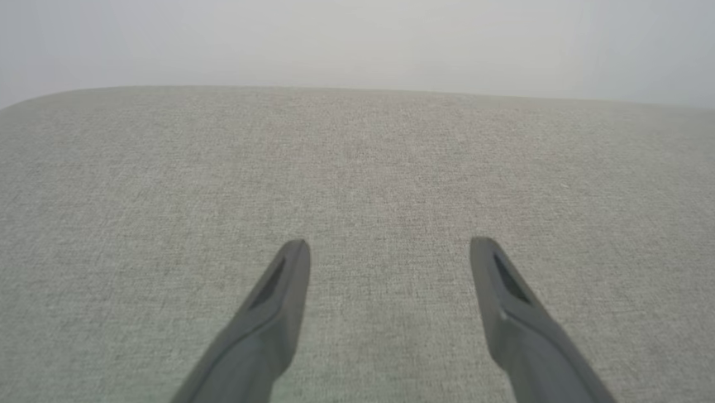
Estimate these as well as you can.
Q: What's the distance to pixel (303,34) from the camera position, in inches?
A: 20.2 in or so.
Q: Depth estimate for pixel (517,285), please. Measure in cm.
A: Close to 8.2 cm.
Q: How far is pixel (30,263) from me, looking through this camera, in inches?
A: It's about 8.4 in away.
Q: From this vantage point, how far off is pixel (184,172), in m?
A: Its depth is about 0.268 m.
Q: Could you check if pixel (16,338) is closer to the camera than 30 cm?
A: Yes.
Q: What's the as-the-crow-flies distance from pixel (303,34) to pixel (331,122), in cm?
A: They're about 25.5 cm apart.
